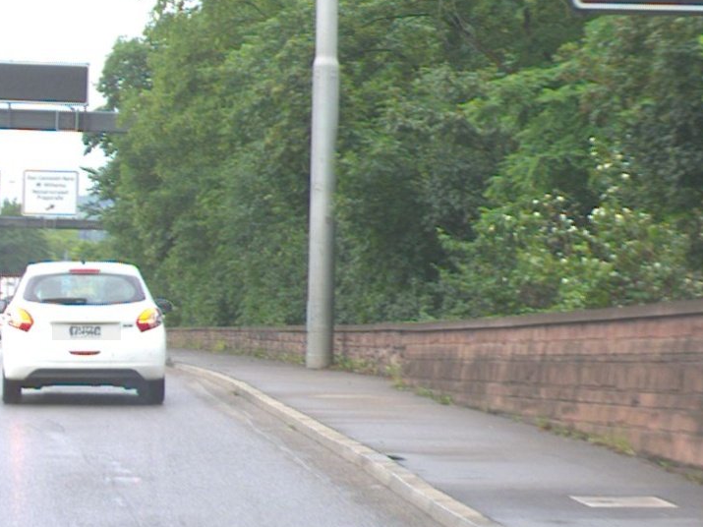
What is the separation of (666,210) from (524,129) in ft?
35.7

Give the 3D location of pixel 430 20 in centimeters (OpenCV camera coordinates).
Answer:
(134, -412, 5752)

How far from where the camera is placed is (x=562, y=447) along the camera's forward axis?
926 inches

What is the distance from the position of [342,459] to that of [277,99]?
3336cm

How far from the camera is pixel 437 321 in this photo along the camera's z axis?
131 ft

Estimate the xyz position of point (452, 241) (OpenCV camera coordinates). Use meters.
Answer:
(1.41, -0.31, 47.00)

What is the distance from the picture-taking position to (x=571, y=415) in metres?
26.9

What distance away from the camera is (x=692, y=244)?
33.3m

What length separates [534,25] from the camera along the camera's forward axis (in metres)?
53.5

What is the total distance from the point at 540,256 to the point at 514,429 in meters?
11.3

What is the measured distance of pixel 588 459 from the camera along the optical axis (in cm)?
2249

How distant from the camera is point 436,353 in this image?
134ft

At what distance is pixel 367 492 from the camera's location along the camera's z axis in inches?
820

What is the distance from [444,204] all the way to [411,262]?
1378 mm

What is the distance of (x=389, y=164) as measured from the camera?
4634 cm

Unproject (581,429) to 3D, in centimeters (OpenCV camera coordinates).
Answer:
(180, 129, 2638)
